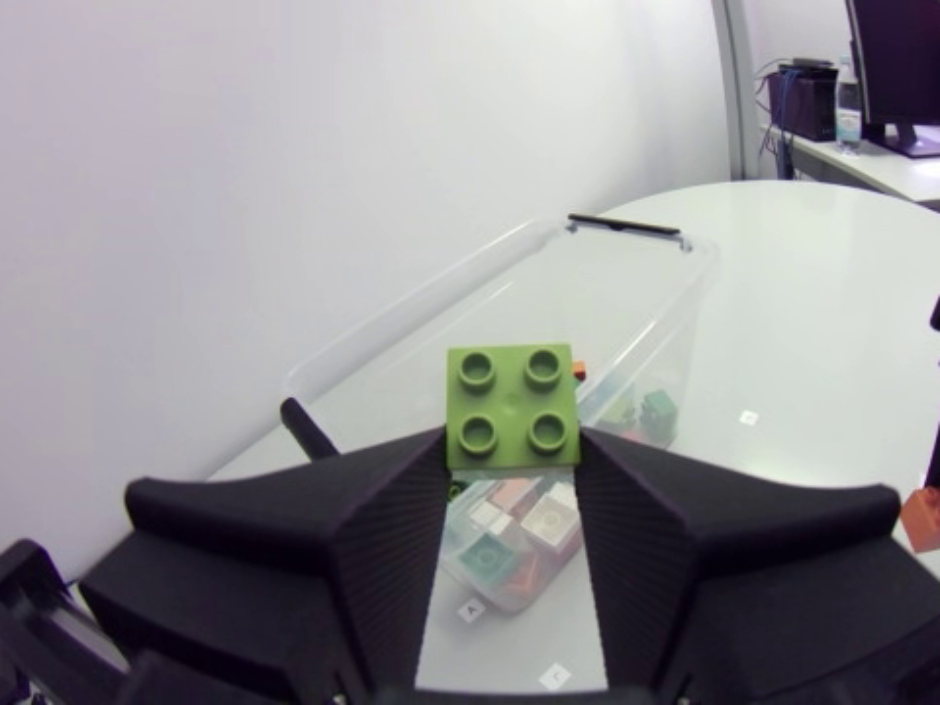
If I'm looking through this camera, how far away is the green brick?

4.0 inches.

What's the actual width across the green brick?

1.2 inches

